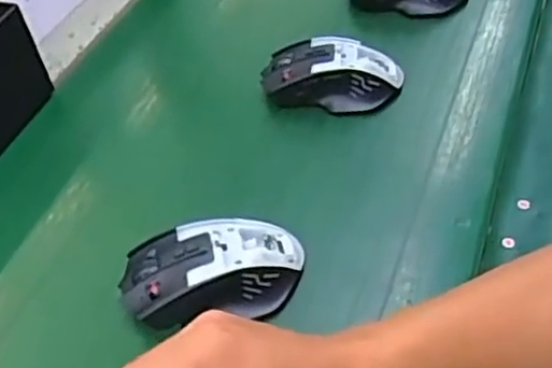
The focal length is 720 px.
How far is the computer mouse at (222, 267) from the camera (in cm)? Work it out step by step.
Endpoints: (119, 282), (305, 261)
Physical size: about 12.0 cm
Apparent size = sqrt((305 - 119)^2 + (282 - 261)^2) = 187 px
Depth = focal length * physical size / apparent size = 720 * 12.0 / 187 = 46.2 cm
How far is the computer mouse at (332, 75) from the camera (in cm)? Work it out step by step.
Endpoints: (264, 67), (404, 84)
Physical size: about 11.8 cm
Apparent size = sqrt((404 - 264)^2 + (84 - 67)^2) = 141 px
Depth = focal length * physical size / apparent size = 720 * 11.8 / 141 = 60.3 cm
